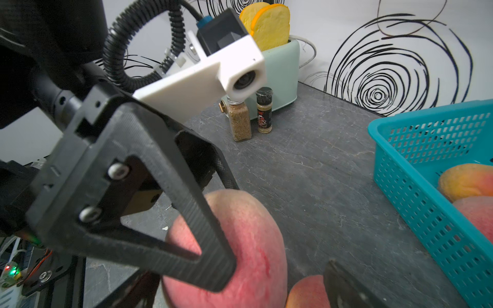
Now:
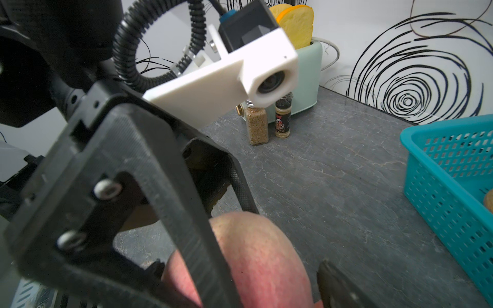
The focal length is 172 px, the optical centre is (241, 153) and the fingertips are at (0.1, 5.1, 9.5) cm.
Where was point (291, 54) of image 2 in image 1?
[258, 57]
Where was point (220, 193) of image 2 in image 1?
[206, 180]
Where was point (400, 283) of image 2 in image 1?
[369, 259]
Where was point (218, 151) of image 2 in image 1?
[202, 142]
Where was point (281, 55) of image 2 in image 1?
[250, 58]
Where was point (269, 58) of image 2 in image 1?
[241, 60]
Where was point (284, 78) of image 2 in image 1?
[254, 76]
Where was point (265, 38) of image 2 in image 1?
[237, 44]
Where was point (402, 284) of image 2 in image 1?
[371, 260]
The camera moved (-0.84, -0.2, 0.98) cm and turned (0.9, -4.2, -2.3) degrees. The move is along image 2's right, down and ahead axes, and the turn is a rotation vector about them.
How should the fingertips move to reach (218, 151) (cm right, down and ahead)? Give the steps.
Same point in image 1: (202, 142)
Lens distortion: small
Without the rotation = (202, 142) rotated by (-0.9, 4.2, 2.3) degrees = (215, 144)
Parallax in y = 144 − 151 = -7 px, too small to triangulate
Depth by eye ≈ 13.1 cm
Right of the camera = (x − centre x) × depth / focal length = (218 − 241) × 13.1 / 172 = -1.8 cm
Down from the camera = (y − centre y) × depth / focal length = (151 − 153) × 13.1 / 172 = -0.2 cm
From the fingertips = (right, down, depth) − fingertips = (-1.8, -0.2, 13.1) − (0.1, 5.1, 9.5) = (-1.9, -5.3, 3.6) cm
If I closed now, would that point be between the fingertips? no
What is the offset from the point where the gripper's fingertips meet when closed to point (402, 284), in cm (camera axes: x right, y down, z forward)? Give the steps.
Same point in image 1: (371, 260)
Lens distortion: small
Without the rotation = (371, 260) rotated by (-0.9, 4.2, 2.3) degrees = (389, 276)
Parallax in x = 389 − 402 = -13 px
Pixels from centre = 389 − 241 = 148 px
Depth = (focal length × move right − pixels from centre × move ahead) / parallax = (172 × (-0.84) − 148 × 0.98) / (-13) = (-144.48 − 145.04) / (-13) = -289.52 / (-13) = 22.3 cm
Right of the camera ≈ 21.0 cm
Down from the camera ≈ 15.9 cm
From the fingertips = (right, down, depth) − fingertips = (21.0, 15.9, 22.3) − (0.1, 5.1, 9.5) = (20.9, 10.8, 12.8) cm
If I closed now, would that point be between the fingertips? no
